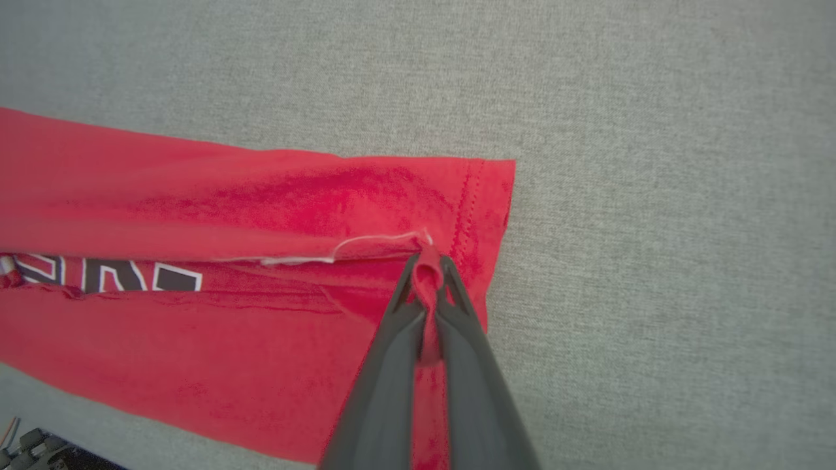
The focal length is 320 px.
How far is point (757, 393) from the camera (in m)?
0.118
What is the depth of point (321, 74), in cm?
17.1
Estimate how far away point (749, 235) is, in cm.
12.9
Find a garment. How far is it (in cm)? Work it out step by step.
Pixel: (268, 237)
Edge pixels: (226, 440), (255, 151)
Apparent size = √((255 − 226)² + (440 − 151)²) = 290 px
True size ≈ 13.9 cm
Depth = focal length × true size / apparent size = 320 × 13.9 / 290 = 15.3 cm
